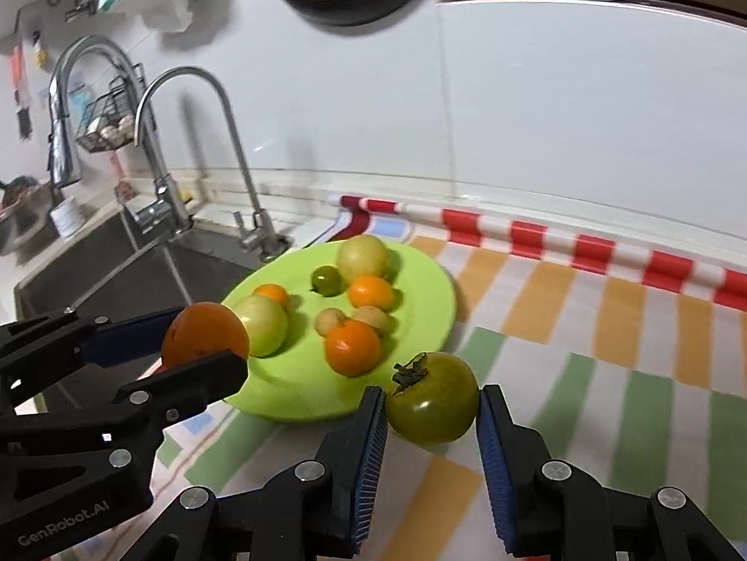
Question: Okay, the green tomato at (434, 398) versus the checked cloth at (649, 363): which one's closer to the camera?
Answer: The green tomato.

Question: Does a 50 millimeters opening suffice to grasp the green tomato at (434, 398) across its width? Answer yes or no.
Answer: Yes.

